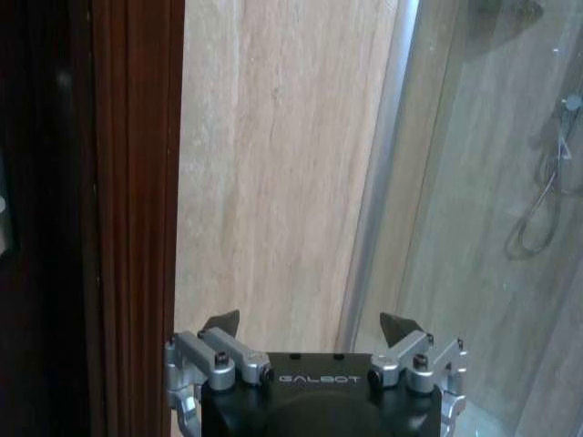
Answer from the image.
Input: How far is point 411,241 away from point 251,144 (cm)? Round it. Don't use digits.
Output: Forty-five centimetres
Input: Tell me if point 411,241 is nearer to the camera than 50 centimetres.
Output: No
Input: closer one? point 106,279 / point 380,277
Output: Point 106,279
Input: Which one is deeper in the image, point 251,144 or point 231,379?
Output: Point 251,144
Input: how far is it point 59,357 to point 525,24
Give it in cm. Round it. Don't use digits.
Output: Eighty centimetres
Input: At what distance from the camera does point 59,357 appear (cm)? Round it. Don't use digits.
Output: Thirty-three centimetres
